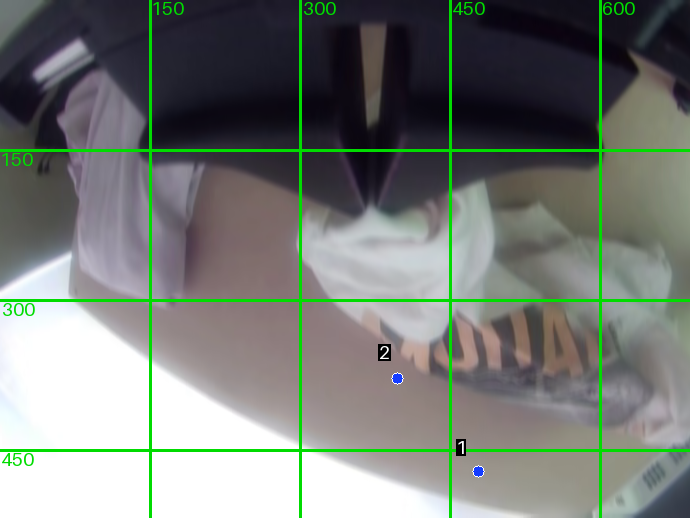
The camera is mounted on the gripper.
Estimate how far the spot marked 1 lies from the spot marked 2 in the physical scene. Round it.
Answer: Roughly 25 cm
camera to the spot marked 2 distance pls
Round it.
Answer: Roughly 37 cm
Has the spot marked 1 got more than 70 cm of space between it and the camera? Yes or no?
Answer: No
